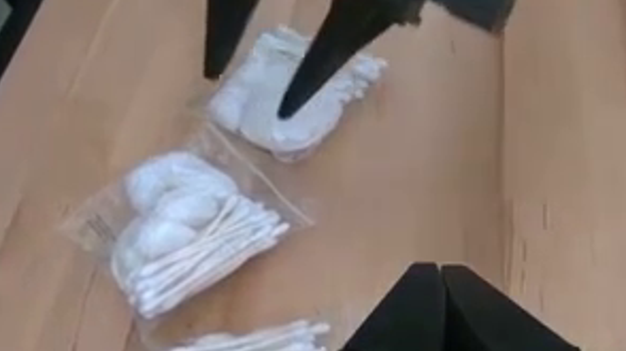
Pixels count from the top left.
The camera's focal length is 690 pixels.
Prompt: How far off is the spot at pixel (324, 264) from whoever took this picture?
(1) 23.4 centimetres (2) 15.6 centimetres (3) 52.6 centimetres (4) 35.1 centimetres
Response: (4) 35.1 centimetres

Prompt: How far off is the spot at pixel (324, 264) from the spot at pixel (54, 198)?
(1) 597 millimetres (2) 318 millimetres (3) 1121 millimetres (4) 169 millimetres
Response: (4) 169 millimetres

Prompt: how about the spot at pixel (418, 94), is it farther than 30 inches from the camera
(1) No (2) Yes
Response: (1) No

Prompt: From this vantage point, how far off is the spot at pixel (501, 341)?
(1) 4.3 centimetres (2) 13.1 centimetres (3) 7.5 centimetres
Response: (3) 7.5 centimetres

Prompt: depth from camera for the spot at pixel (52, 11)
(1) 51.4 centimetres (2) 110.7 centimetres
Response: (1) 51.4 centimetres

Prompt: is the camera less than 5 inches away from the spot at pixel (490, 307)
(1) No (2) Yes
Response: (2) Yes

